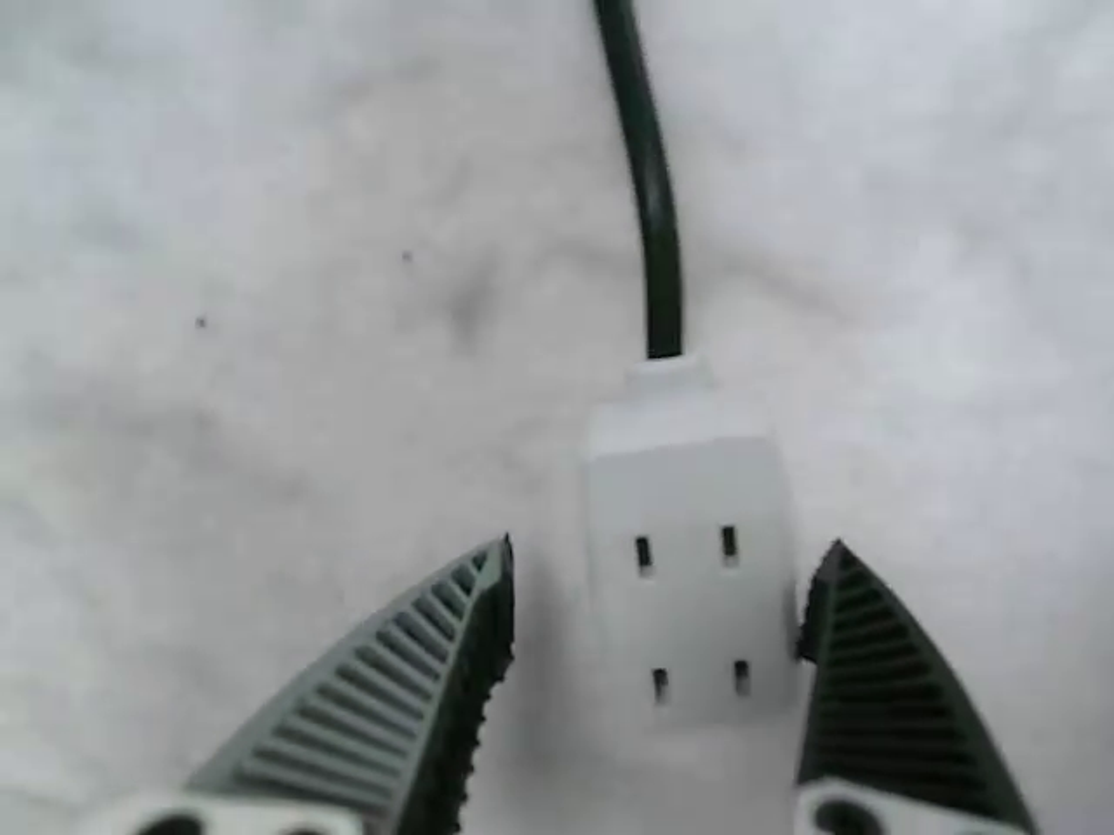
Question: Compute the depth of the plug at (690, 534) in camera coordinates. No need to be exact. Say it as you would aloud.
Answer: eleven centimetres

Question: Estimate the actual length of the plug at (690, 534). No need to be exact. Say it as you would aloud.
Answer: six centimetres

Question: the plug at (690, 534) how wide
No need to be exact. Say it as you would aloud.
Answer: three centimetres

